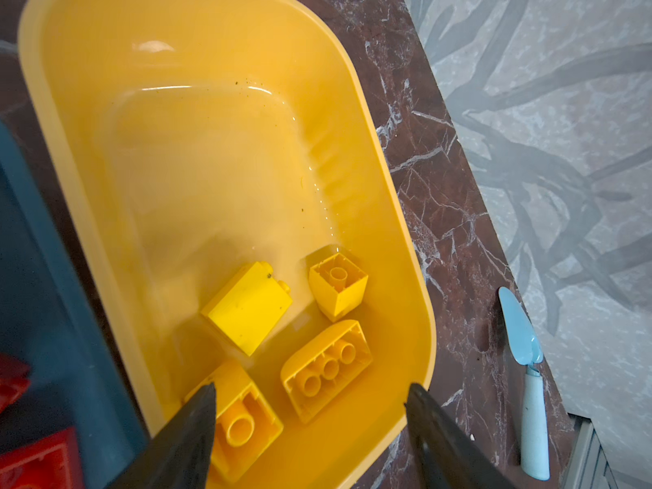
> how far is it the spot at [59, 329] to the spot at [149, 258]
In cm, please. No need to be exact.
Roughly 5 centimeters
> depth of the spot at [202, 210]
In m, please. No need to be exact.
Roughly 0.17 meters
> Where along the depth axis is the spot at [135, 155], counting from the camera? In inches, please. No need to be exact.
Roughly 6 inches
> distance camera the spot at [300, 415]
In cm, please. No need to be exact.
Roughly 17 centimeters
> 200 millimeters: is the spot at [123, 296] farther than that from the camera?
No
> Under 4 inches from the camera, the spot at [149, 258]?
No
